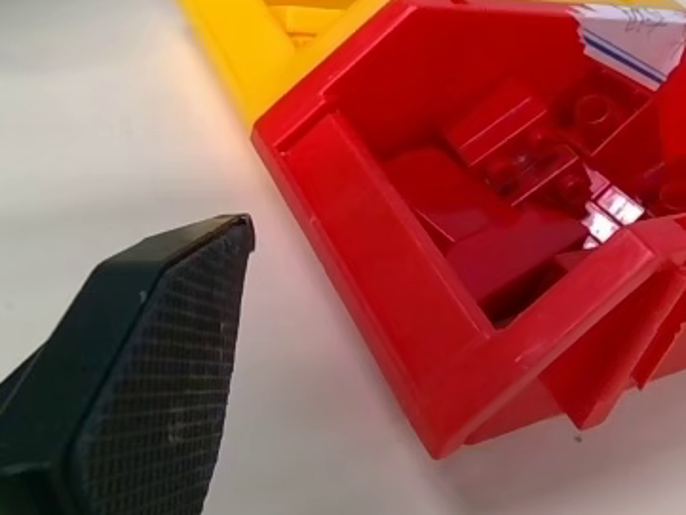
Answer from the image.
The surface at (595,29) has a depth from the camera of 25.8 cm.
Comparing the surface at (35,371) with the surface at (327,324), the nearer to the camera is the surface at (35,371).
The range from the camera to the surface at (173,491) is 7.9 cm.
The distance from the camera to the surface at (371,362) is 21.7 cm.
The z-distance from the camera to the surface at (284,181) is 22.7 cm.
In this image, the depth of the surface at (409,438) is roughly 20.0 cm.
The direct distance between the surface at (173,491) and the surface at (371,362) works out to 14.1 cm.
